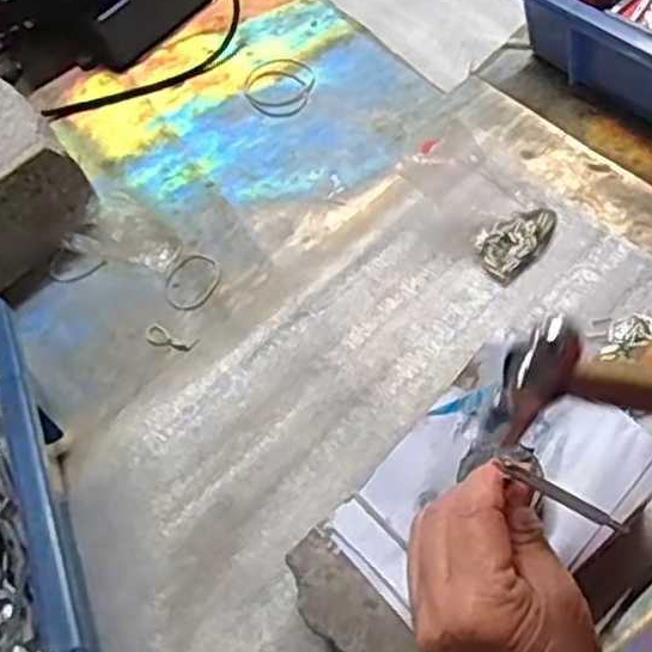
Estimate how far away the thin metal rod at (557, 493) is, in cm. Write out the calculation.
Opposite edges: (497, 456), (618, 534)
Actual span: about 5.6 cm
Span in pixels = sqrt((618 - 497)^2 + (534 - 456)^2) = 144 px
Focal length: about 800 px
Depth = focal length * actual span / span in pixels = 800 * 5.6 / 144 = 31.1 cm
